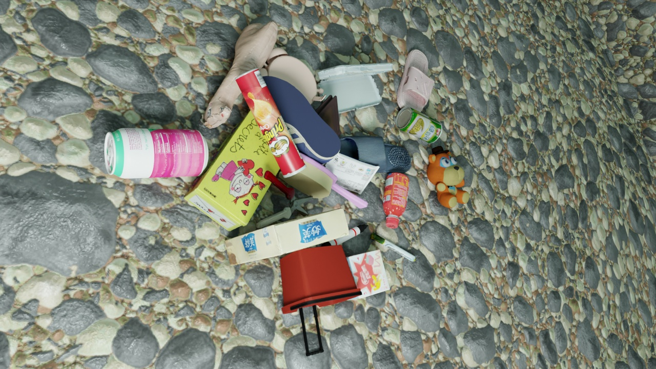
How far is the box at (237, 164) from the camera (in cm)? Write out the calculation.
Opposite edges: (253, 117), (190, 204)
Physical size parallel to the image plane: about 21.8 cm
Apparent size = sqrt((253 - 190)^2 + (204 - 117)^2) = 107 px
Focal length: about 470 px
Distance from the camera = focal length * physical size / apparent size = 470 * 21.8 / 107 = 95.8 cm
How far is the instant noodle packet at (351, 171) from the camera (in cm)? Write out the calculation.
Opposite edges: (325, 164), (370, 180)
Physical size parallel to the image plane: about 11.5 cm
Apparent size = sqrt((370 - 325)^2 + (180 - 164)^2) = 48 px
Distance from the camera = focal length * physical size / apparent size = 470 * 11.5 / 48 = 112.6 cm
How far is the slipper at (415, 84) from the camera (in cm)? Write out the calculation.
Opposite edges: (417, 49), (401, 108)
Physical size parallel to the image plane: about 17.9 cm
Apparent size = sqrt((417 - 401)^2 + (108 - 49)^2) = 61 px
Distance from the camera = focal length * physical size / apparent size = 470 * 17.9 / 61 = 137.9 cm
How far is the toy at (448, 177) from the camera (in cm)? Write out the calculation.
Opposite edges: (438, 146), (464, 204)
Physical size parallel to the image plane: about 17.8 cm
Apparent size = sqrt((464 - 438)^2 + (204 - 146)^2) = 64 px
Distance from the camera = focal length * physical size / apparent size = 470 * 17.8 / 64 = 130.7 cm
